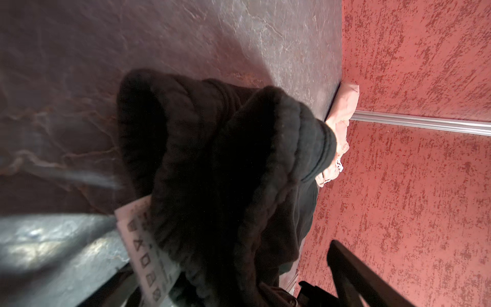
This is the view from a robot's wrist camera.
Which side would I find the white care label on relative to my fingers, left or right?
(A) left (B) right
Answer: (A)
